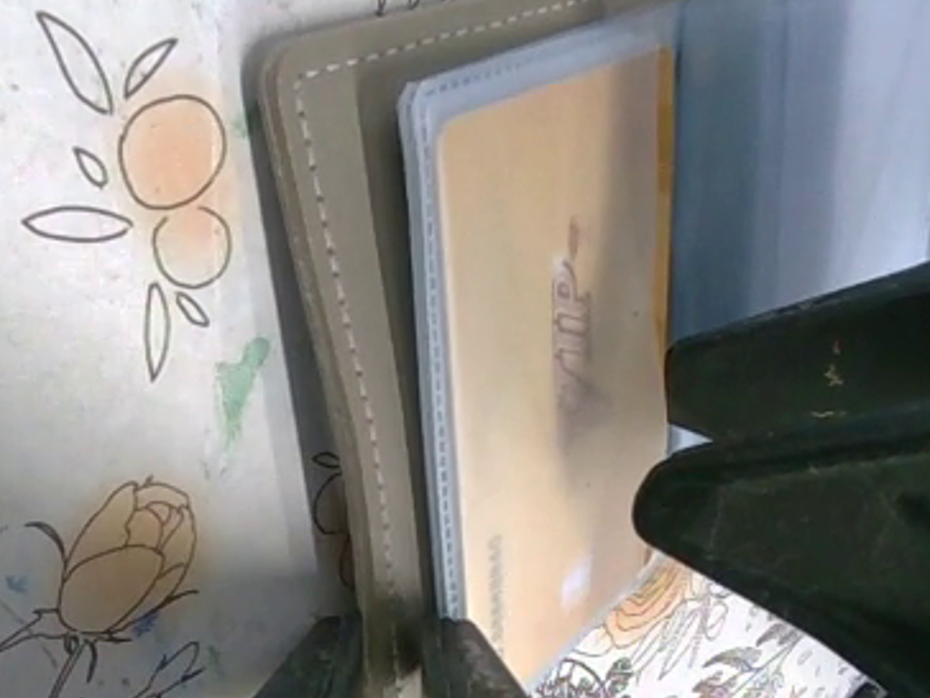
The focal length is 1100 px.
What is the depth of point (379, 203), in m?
0.129
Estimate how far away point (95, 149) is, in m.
0.105
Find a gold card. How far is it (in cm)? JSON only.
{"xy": [553, 159], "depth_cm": 14.2}
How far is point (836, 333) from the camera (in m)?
0.166
